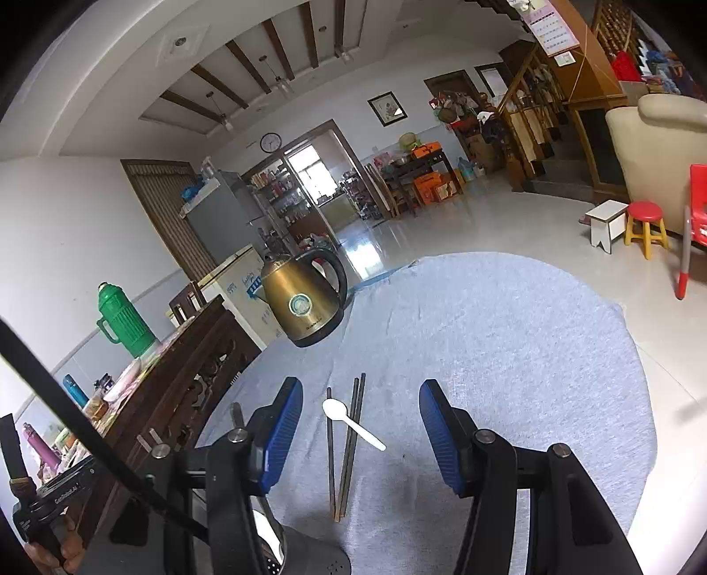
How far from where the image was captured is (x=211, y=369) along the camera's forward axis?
79.2 centimetres

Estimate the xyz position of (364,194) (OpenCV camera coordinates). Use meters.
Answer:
(0.122, -2.217, 4.802)

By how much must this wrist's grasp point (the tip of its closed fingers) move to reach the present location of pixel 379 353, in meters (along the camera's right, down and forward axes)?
(0.038, 0.041, 0.376)

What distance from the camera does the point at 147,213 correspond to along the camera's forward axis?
2.023 metres

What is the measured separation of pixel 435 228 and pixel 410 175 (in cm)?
156.2

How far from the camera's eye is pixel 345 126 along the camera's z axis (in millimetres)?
3937

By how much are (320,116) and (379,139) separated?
3.676 feet

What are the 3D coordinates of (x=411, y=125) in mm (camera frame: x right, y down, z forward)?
(954, -3327, 3971)

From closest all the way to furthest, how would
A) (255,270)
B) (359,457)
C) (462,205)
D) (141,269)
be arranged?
(359,457) < (141,269) < (255,270) < (462,205)

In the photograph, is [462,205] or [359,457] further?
[462,205]

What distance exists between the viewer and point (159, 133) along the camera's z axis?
6.781 ft

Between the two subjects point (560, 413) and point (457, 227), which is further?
point (457, 227)

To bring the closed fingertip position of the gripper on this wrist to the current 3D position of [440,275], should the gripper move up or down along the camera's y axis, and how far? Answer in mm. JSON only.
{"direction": "up", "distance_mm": 123}

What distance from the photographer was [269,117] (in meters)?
3.677

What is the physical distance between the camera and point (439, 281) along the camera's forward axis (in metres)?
0.610

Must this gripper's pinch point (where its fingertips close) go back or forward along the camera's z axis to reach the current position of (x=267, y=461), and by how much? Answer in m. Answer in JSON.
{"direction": "back", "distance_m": 0.058}

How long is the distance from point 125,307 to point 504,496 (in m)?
1.143

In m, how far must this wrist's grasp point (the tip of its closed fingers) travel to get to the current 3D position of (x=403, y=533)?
0.216

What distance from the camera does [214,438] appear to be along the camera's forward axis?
0.540m

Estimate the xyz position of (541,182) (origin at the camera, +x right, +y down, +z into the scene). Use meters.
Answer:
(1.975, -1.394, 2.191)

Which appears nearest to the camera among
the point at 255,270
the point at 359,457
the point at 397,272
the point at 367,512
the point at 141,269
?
the point at 367,512

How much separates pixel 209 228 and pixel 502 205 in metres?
3.375

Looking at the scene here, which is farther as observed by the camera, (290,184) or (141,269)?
(290,184)

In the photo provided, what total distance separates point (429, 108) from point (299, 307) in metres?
5.075

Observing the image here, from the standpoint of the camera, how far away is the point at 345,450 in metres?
0.350

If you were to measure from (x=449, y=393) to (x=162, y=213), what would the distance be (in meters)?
3.213

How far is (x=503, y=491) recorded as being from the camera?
5.3 centimetres
